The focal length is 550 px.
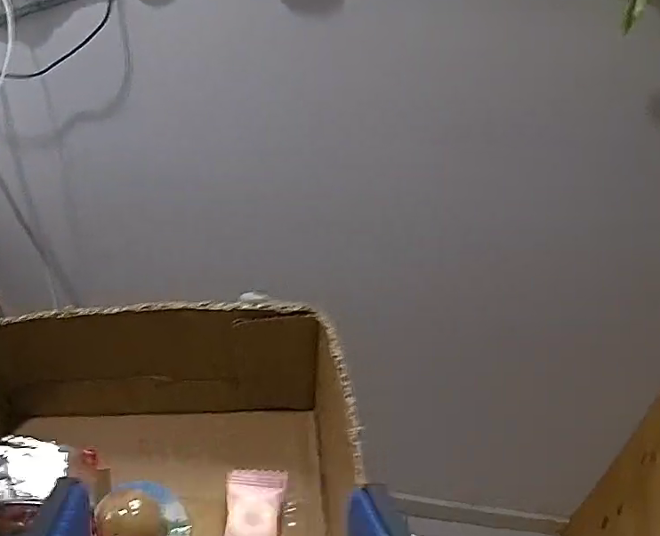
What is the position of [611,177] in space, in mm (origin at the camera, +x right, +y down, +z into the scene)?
(271, -93, 471)

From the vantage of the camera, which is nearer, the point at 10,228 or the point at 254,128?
the point at 254,128

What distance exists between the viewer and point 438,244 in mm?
554

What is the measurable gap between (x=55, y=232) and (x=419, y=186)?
17.48 inches

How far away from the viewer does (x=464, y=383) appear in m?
0.67

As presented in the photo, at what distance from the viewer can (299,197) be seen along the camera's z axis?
55.1cm

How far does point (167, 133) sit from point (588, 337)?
0.51 metres

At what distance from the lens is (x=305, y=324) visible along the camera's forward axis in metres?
0.21

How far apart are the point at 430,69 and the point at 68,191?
42.4 centimetres

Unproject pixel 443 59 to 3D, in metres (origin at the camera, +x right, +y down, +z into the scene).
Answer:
(0.102, -0.179, 0.441)

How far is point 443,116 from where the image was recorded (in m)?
0.47

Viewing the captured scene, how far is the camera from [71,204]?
1.975 ft

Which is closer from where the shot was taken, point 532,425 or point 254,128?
point 254,128

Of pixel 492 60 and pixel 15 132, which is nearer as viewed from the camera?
pixel 492 60

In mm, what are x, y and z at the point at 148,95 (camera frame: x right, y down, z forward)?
(-170, -175, 502)

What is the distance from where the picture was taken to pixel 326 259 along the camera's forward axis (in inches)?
23.22

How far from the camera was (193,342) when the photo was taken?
0.710ft

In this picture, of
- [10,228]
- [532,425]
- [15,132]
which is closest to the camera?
[15,132]

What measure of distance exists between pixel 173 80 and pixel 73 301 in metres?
0.38

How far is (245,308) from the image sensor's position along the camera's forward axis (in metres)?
0.21

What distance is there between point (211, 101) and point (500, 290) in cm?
35.1

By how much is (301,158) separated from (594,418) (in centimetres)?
50.9

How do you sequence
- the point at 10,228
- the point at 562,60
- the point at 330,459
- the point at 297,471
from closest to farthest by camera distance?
the point at 330,459
the point at 297,471
the point at 562,60
the point at 10,228
